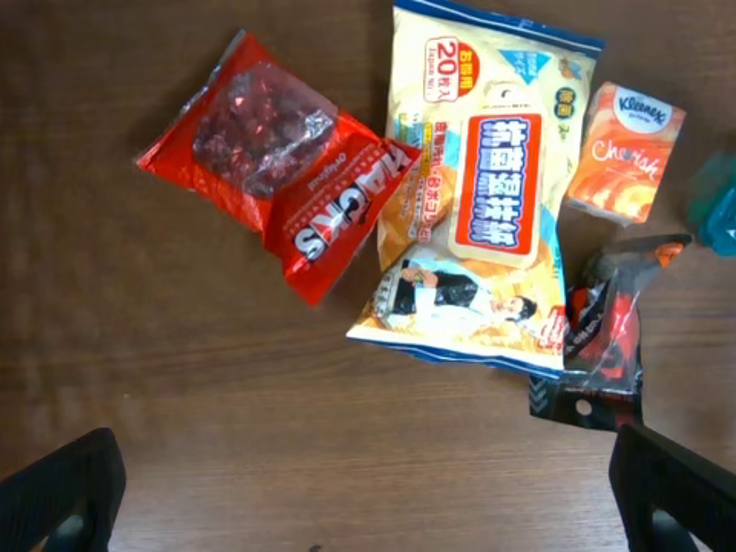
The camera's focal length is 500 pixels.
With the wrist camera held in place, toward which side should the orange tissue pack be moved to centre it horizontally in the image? left
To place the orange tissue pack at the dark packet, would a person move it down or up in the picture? down
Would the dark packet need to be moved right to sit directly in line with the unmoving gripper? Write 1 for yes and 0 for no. 0
